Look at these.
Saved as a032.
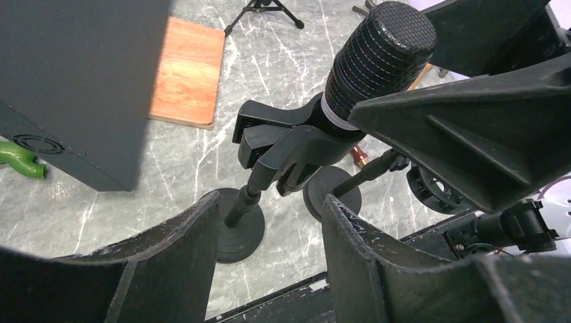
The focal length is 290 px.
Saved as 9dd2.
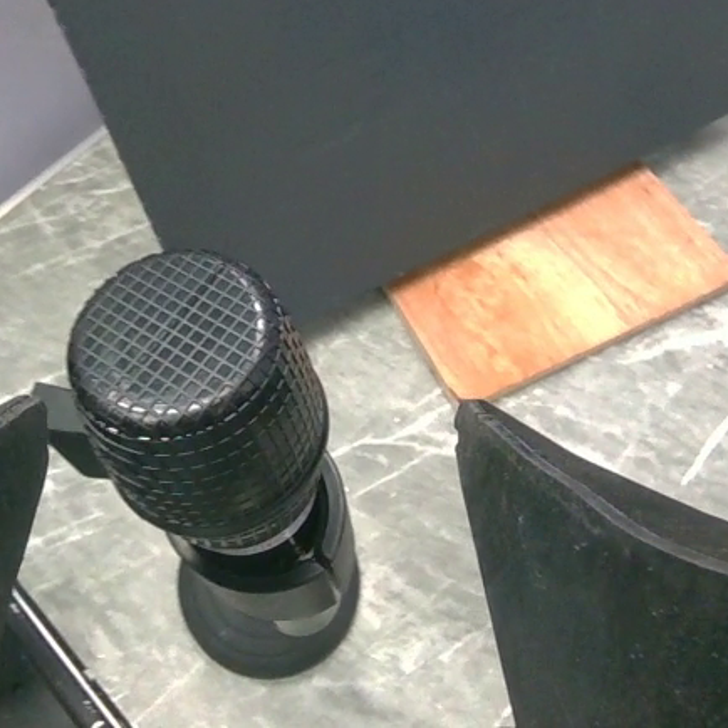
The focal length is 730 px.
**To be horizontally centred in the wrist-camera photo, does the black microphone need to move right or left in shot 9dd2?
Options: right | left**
right

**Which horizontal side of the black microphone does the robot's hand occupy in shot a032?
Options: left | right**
left

